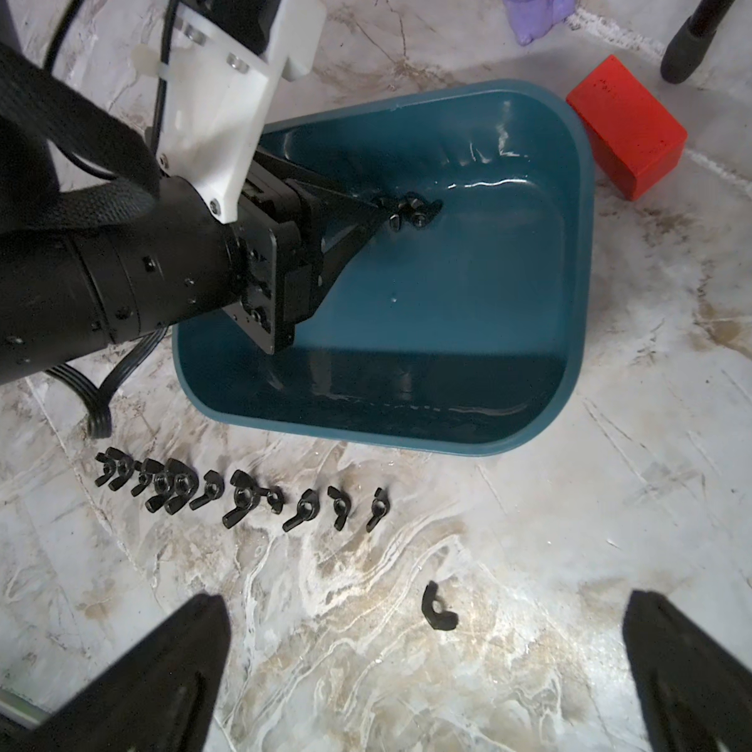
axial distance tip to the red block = 6.8 in
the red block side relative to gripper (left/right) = right
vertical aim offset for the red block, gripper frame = 3.7 in up
